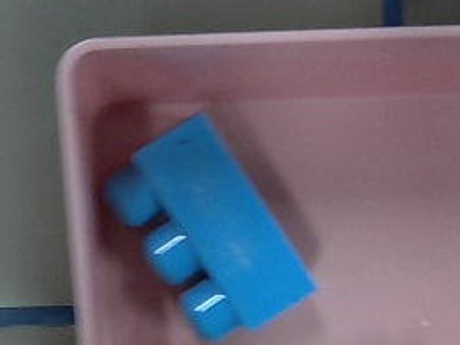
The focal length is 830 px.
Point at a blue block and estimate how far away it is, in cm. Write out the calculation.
Pixel: (219, 238)
Edges: (147, 144), (265, 321)
Size in pixels = √((265 − 147)² + (321 − 144)²) = 213 px
Physical size ≈ 9.6 cm
Distance = focal length × physical size ÷ size in pixels = 830 × 9.6 ÷ 213 = 37.4 cm
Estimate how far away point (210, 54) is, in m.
0.316
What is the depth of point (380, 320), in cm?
41.1
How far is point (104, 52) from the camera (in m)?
0.304
